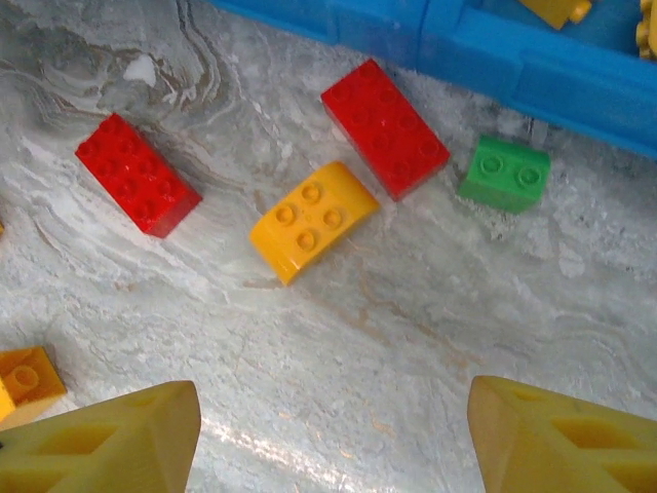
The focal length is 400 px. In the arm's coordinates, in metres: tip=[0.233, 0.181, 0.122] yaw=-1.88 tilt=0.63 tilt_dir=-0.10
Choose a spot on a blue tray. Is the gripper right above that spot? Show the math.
Blue tray: at (578, 77)
Spot straight below the gripper: (367, 355)
Offset right in the picture ≈ 0.087 m
Offset up in the picture ≈ 0.103 m
Picture right, in the arm's axes = (cos(yaw), sin(yaw)) = (cos(-1.88), sin(-1.88)) = (-0.304, -0.953)
Picture up, in the arm's axes = (-sin(yaw), cos(yaw)) = (0.953, -0.304)
Move = offset right × picture right + offset up × picture up = 0.087 × (-0.304, -0.953) + 0.103 × (0.953, -0.304) = (0.072, -0.114) m
Goal = tip + move = (0.233, 0.181) + (0.072, -0.114) = (0.305, 0.067) m
Distance to move = √(0.072² + (-0.114)²) = 0.135 m
Lined up (within 0.02 m)? 0.135 ≥ 0.02, so no
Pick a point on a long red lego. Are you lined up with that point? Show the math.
Long red lego: at (384, 127)
Spot straight below the gripper: (367, 355)
Offset right in the picture ≈ 0.014 m
Offset up in the picture ≈ 0.106 m
Picture right, in the arm's axes = (cos(yaw), sin(yaw)) = (cos(-1.88), sin(-1.88)) = (-0.304, -0.953)
Picture up, in the arm's axes = (-sin(yaw), cos(yaw)) = (0.953, -0.304)
Move = offset right × picture right + offset up × picture up = 0.014 × (-0.304, -0.953) + 0.106 × (0.953, -0.304) = (0.097, -0.046) m
Goal = tip + move = (0.233, 0.181) + (0.097, -0.046) = (0.330, 0.135) m
Distance to move = √(0.097² + (-0.046)²) = 0.107 m
Lined up (within 0.02 m)? 0.107 ≥ 0.02, so no
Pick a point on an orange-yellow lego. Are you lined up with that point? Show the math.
Orange-yellow lego: at (320, 211)
Spot straight below the gripper: (367, 355)
Offset right in the picture ≈ -0.017 m
Offset up in the picture ≈ 0.068 m
Picture right, in the arm's axes = (cos(yaw), sin(yaw)) = (cos(-1.88), sin(-1.88)) = (-0.304, -0.953)
Picture up, in the arm's axes = (-sin(yaw), cos(yaw)) = (0.953, -0.304)
Move = offset right × picture right + offset up × picture up = -0.017 × (-0.304, -0.953) + 0.068 × (0.953, -0.304) = (0.070, -0.004) m
Goal = tip + move = (0.233, 0.181) + (0.070, -0.004) = (0.303, 0.177) m
Distance to move = √(0.070² + (-0.004)²) = 0.070 m
Lined up (within 0.02 m)? 0.070 ≥ 0.02, so no
